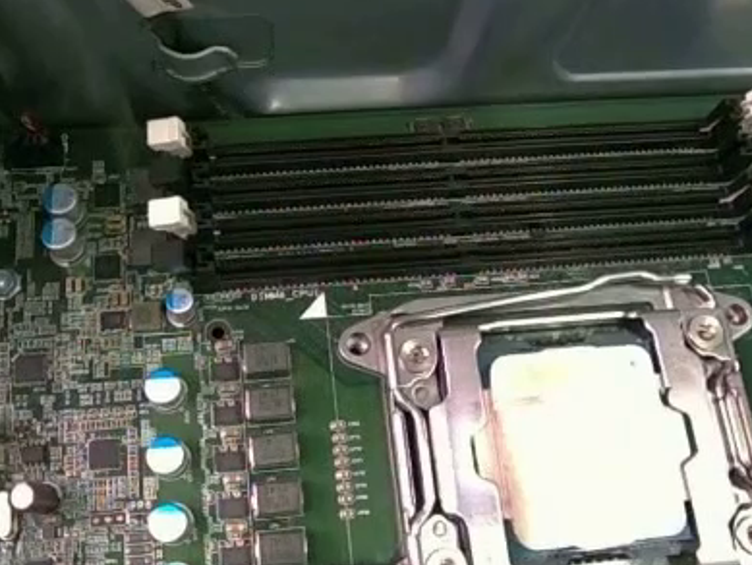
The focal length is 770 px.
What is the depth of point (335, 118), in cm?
19.8
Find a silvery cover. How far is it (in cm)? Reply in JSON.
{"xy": [584, 335], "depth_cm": 18.2}
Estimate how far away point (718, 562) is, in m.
0.164
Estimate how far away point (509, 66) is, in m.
0.191
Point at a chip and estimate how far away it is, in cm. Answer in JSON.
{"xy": [573, 446], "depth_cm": 16.8}
